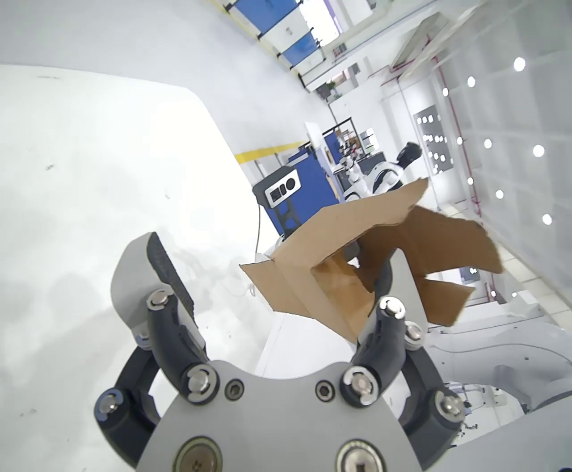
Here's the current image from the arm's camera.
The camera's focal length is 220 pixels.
Input: camera distance: the spot at (426,128) less than the spot at (202,183)? True or false?
Output: false
Input: For the spot at (204,222) and the spot at (168,250), whose distance to the camera is larger?
Output: the spot at (204,222)
Input: Compared with the spot at (457,185), is the spot at (192,382) closer to the camera? True or false?
Output: true
Input: How far off is the spot at (394,340) from whoever took this picture? In cm, please.
Output: 7.2 cm
Input: Next, the distance between the spot at (192,382) and the spot at (204,222). In cm, please.
Output: 40.7 cm
